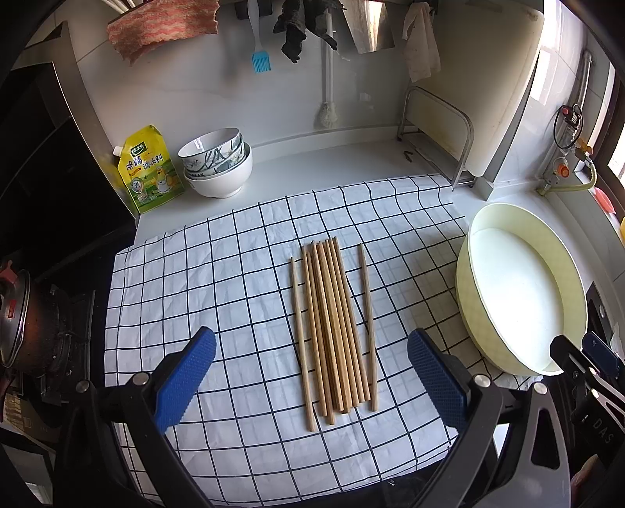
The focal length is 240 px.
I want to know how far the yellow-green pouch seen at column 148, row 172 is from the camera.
39.5 cm
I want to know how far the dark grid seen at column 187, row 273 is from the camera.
34.6 cm
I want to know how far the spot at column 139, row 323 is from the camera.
29.8 cm
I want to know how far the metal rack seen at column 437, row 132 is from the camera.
40.3 cm
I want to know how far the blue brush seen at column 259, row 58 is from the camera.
27.3 cm
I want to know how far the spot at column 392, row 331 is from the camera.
28.7 cm
